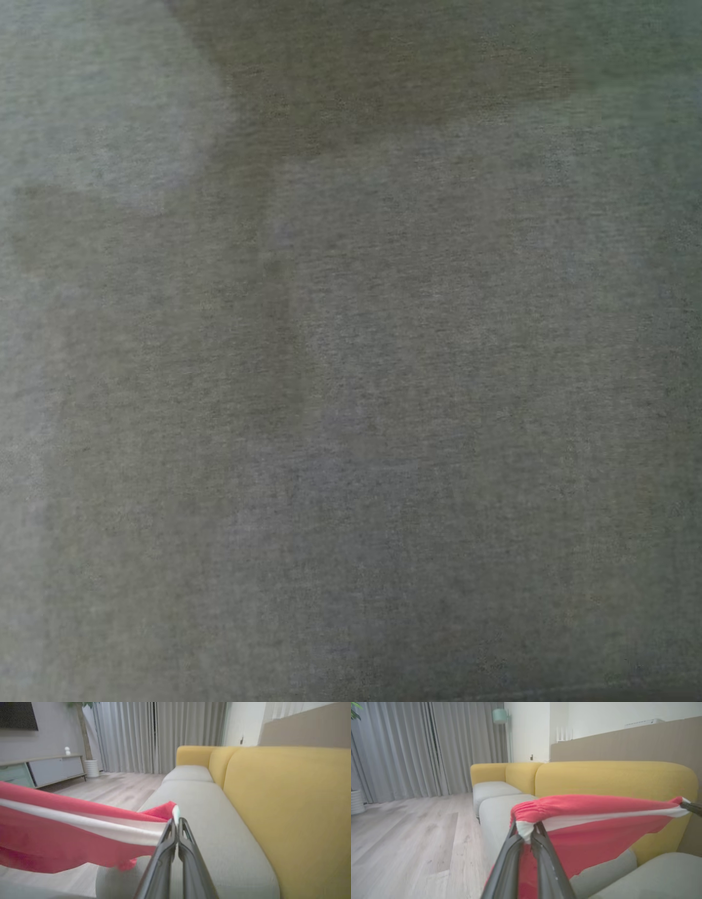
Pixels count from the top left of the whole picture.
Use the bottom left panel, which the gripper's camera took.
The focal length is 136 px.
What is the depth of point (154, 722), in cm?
295.3
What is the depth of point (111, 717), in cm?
295.4
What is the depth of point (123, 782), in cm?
249.8
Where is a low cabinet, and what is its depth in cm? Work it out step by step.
Location: (41, 770)
Edge pixels: (40, 758), (44, 786)
Size in the image = sqrt((44 - 40)^2 + (786 - 758)^2) = 28 px
True size ≈ 35.9 cm
Distance = focal length * true size / size in the image = 136 * 35.9 / 28 = 174.4 cm
